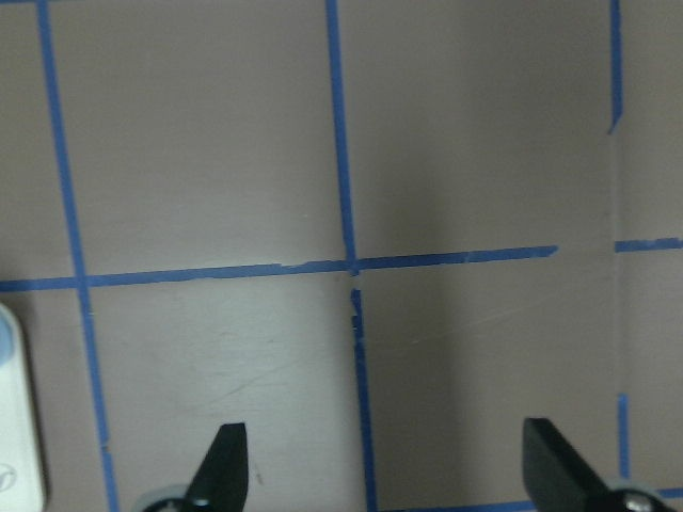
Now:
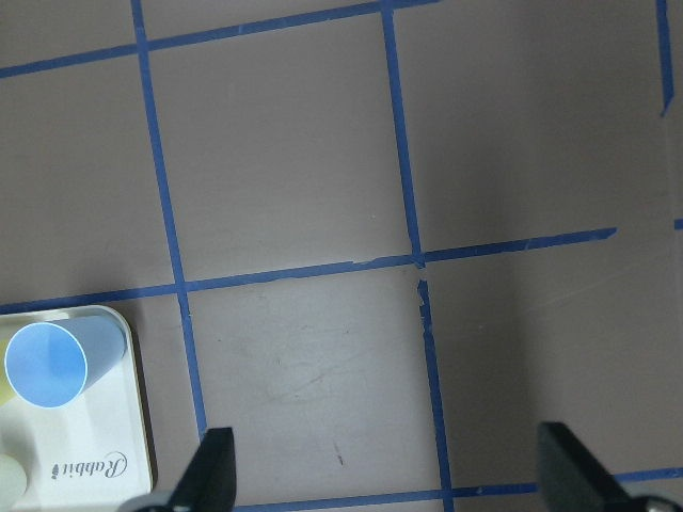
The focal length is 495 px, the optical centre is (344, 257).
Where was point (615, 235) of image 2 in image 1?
[555, 253]
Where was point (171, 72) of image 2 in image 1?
[78, 31]
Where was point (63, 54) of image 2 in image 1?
out of view
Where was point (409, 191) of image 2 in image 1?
[346, 191]
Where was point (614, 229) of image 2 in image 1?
[554, 248]
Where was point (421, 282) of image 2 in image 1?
[354, 290]
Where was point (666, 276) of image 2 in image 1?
[603, 298]
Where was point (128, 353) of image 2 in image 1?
[17, 353]
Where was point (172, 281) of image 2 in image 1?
[71, 273]
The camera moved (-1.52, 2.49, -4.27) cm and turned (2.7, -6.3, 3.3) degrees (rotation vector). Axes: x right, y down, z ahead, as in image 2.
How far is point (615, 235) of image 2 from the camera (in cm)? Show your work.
In image 1: (555, 253)
Lens distortion: small
With the camera's turn undone = (555, 253) rotated by (-2.7, 6.3, -3.3) degrees = (623, 262)
Shift in y = 262 - 235 = 27 px
Pixels from centre = 262 - 257 = 5 px
Depth = (focal length × move down - pixels from centre × move ahead) / shift = (495 × 2.49 - 5 × (-4.27)) / 27 = (1232.55 - (-21.35)) / 27 = 1253.9 / 27 = 46.4 cm
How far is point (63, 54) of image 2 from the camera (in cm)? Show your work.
In image 1: out of view, so can't triangulate
Estimated depth ≈ 49.1 cm
